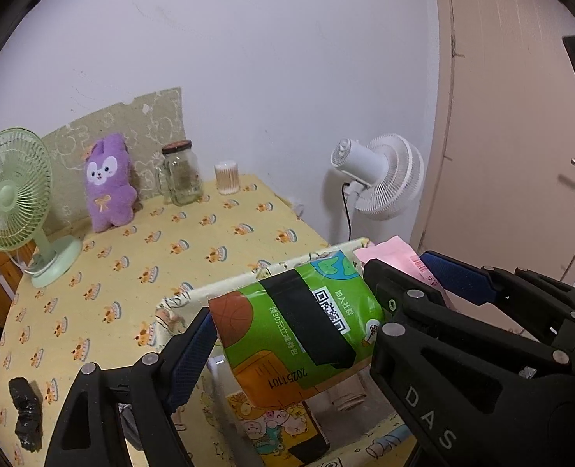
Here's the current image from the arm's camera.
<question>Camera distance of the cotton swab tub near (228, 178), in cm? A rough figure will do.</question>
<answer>Depth: 55 cm.</answer>
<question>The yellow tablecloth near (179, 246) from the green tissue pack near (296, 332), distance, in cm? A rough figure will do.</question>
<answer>Approximately 36 cm.</answer>
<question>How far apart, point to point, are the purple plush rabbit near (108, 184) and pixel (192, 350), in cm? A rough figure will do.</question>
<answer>It's about 53 cm.</answer>
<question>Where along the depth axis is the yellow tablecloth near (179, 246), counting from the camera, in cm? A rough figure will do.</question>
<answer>About 39 cm from the camera.</answer>
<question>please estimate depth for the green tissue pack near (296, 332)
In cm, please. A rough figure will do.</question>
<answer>Approximately 9 cm.</answer>
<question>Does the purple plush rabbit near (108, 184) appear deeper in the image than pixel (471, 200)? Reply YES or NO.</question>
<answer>NO</answer>
